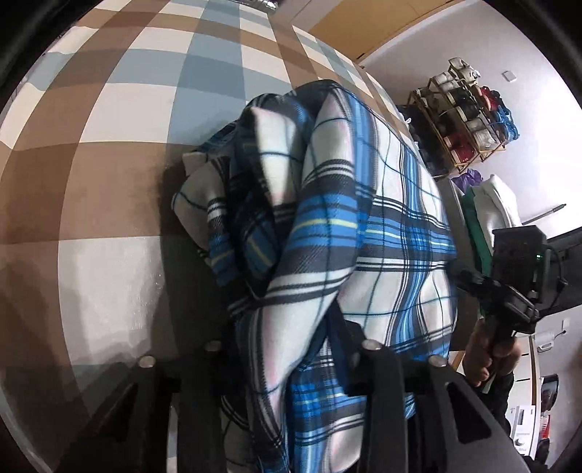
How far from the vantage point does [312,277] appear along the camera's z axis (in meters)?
0.08

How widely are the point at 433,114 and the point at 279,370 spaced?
170.1 cm

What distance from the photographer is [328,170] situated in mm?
84

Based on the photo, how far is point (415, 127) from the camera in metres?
1.22

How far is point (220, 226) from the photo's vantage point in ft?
0.33

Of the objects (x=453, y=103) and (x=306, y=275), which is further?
(x=453, y=103)

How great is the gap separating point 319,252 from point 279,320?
0.03 meters

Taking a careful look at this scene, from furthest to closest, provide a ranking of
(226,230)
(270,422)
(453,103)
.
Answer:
(453,103) > (226,230) > (270,422)

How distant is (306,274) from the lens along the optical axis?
0.08m

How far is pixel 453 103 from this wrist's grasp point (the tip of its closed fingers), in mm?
1621

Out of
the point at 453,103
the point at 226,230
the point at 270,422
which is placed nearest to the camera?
the point at 270,422

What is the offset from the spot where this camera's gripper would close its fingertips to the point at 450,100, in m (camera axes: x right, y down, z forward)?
(1.025, -0.989, 0.788)

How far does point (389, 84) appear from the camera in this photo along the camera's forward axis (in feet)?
4.88

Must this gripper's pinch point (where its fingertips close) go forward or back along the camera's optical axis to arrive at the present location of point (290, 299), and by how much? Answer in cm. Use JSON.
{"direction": "back", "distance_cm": 5.1}

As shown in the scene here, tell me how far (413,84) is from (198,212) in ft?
7.00

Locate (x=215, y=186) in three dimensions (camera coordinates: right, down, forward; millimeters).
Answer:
(-37, -30, 101)

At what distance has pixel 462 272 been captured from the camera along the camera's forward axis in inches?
8.18

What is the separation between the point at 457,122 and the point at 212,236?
1660 millimetres

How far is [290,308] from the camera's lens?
0.258 ft

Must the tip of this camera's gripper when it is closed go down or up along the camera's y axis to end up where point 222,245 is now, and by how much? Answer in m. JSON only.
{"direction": "up", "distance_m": 0.037}

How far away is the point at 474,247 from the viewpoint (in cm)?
39.0

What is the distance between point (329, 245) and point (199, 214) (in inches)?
2.73

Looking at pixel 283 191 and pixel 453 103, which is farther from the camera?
pixel 453 103

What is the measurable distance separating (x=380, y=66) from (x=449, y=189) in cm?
198.4

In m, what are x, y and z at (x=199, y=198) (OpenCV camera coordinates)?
(-0.046, -0.025, 0.105)

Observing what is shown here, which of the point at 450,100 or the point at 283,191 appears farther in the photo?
the point at 450,100

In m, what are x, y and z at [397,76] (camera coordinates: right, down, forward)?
(0.961, -1.561, 1.398)
